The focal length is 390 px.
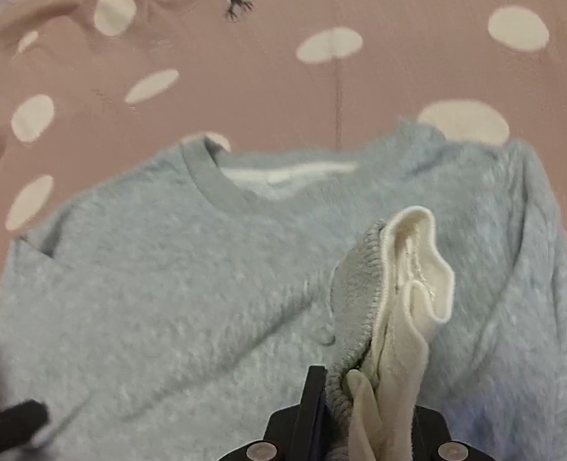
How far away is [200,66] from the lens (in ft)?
1.308

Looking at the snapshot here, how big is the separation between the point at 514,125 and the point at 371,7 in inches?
8.93

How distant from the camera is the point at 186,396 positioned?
0.534 feet

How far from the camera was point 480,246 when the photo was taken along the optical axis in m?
0.144

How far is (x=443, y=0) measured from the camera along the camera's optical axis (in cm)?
34.6

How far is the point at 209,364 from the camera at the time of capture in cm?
17.1

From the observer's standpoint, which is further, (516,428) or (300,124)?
(300,124)

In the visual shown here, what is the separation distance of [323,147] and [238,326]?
0.137 metres

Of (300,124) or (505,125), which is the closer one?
(505,125)

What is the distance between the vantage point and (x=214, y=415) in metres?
0.154

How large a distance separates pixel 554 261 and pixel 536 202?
0.092 feet

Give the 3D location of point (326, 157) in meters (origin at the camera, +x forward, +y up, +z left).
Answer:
(0.245, 0.047, -0.026)

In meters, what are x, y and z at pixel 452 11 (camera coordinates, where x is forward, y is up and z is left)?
(0.341, 0.240, -0.163)

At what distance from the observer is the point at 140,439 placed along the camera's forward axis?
0.504 feet

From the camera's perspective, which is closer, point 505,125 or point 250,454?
point 250,454

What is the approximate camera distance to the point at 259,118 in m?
0.305

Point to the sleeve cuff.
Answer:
[398,301]

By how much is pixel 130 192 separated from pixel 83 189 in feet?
0.238
